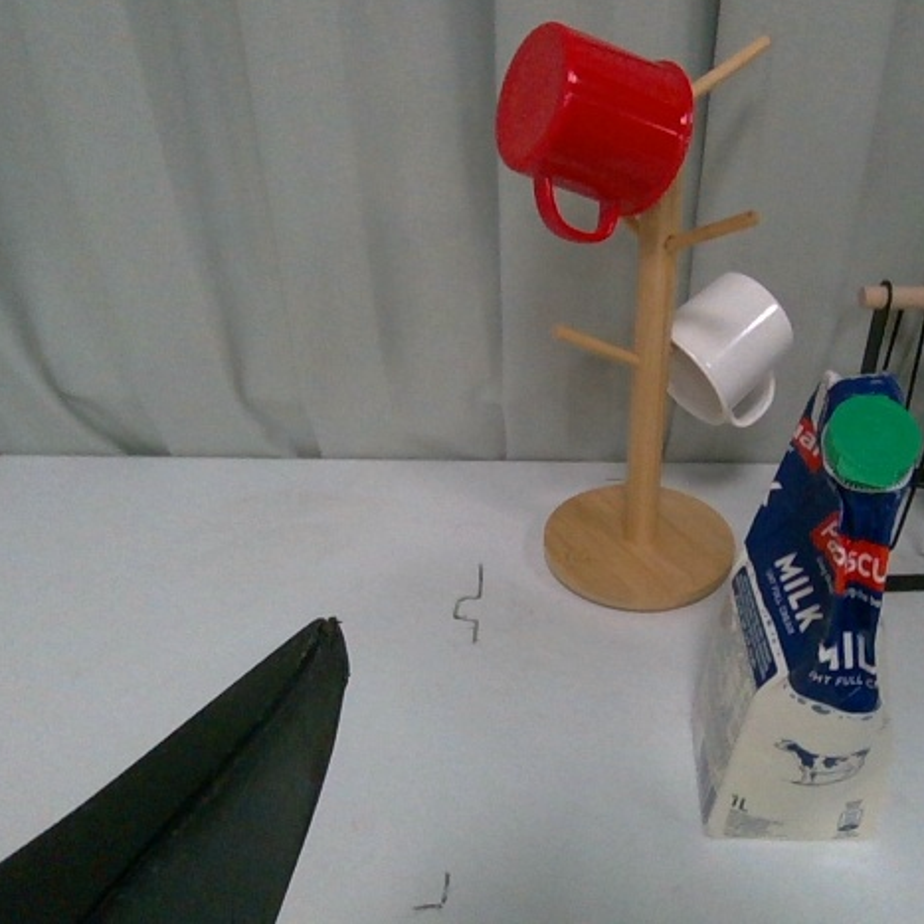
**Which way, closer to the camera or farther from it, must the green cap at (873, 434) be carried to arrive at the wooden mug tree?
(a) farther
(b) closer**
(a)

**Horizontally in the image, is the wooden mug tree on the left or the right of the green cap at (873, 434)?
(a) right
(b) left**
(b)

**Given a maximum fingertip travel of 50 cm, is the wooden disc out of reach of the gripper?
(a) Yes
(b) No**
(b)

